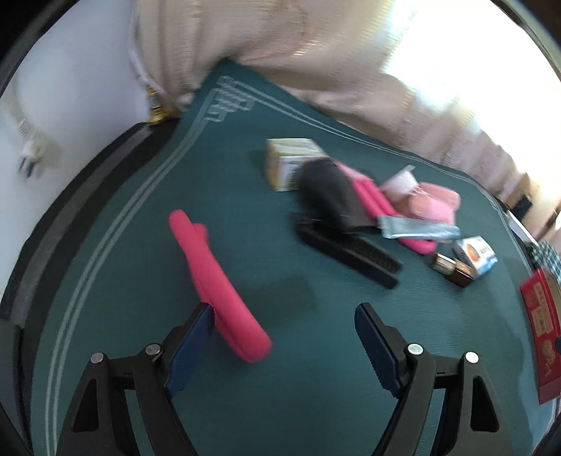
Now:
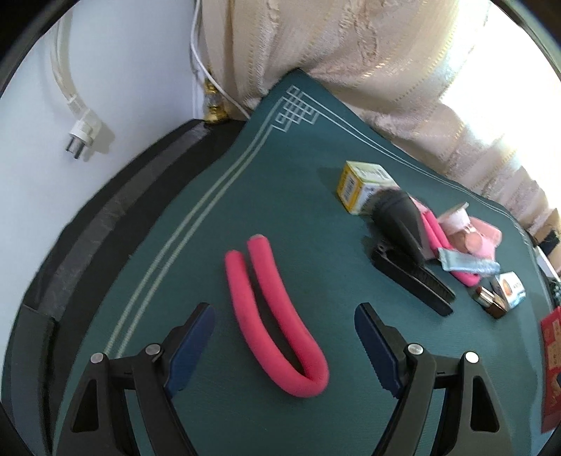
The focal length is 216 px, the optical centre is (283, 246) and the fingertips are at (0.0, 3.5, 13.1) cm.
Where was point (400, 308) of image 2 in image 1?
[333, 282]
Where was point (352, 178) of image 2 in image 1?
[274, 154]
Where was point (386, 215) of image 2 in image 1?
[311, 187]
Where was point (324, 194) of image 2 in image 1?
[253, 176]
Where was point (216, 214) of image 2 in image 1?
[146, 209]
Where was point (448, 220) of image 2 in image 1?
[391, 186]
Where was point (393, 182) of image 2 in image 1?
[320, 153]
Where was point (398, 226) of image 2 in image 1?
[322, 195]
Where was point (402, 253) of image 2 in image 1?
[330, 224]
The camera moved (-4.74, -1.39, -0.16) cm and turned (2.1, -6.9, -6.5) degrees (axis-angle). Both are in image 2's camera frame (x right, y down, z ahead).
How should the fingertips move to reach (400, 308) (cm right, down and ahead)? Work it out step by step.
Match in image 1: (333, 282)
Lens distortion: too large to triangulate
Depth by eye ≈ 16.5 cm
Right of the camera ≈ 10.3 cm
Down from the camera ≈ 5.4 cm
Offset = (right, down, depth) - fingertips = (10.3, 5.4, 16.5) - (0.0, 3.5, 13.1) = (10.3, 1.9, 3.4) cm
Is that point where the fingertips would close? no
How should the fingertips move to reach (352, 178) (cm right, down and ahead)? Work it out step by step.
Match in image 1: (274, 154)
Lens distortion: too large to triangulate
Depth by eye ≈ 21.6 cm
Right of the camera ≈ 7.5 cm
Down from the camera ≈ -7.4 cm
Offset = (right, down, depth) - fingertips = (7.5, -7.4, 21.6) - (0.0, 3.5, 13.1) = (7.5, -10.9, 8.5) cm
Is that point where the fingertips would close? no
